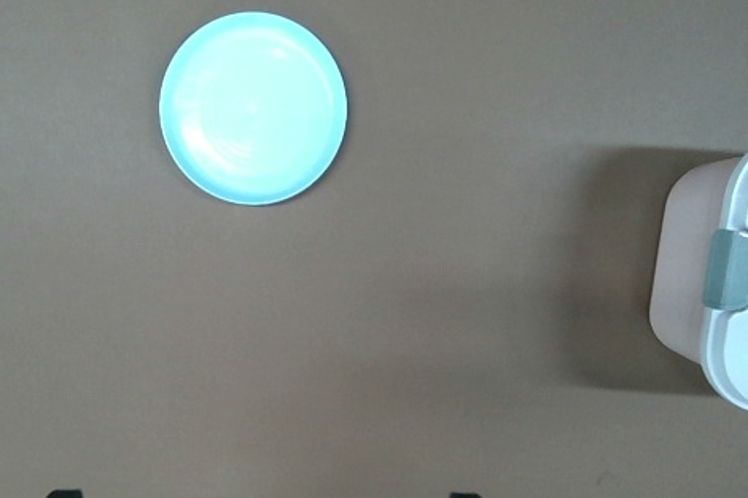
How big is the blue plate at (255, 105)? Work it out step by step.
Physical span ≈ 18.4 cm
Edge pixels: (253, 13), (253, 204)
Span in the image = 204 - 13 = 191 px
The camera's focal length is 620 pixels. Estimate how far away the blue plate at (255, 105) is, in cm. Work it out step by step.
Depth = focal length · physical span / span in the image = 620 · 18.4 / 191 = 59.7 cm
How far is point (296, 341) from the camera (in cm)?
66.0
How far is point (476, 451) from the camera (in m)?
0.679
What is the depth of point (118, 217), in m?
0.641
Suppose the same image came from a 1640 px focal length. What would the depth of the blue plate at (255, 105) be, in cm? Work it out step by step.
Depth = focal length · physical span / span in the image = 1640 · 18.4 / 191 = 158.0 cm
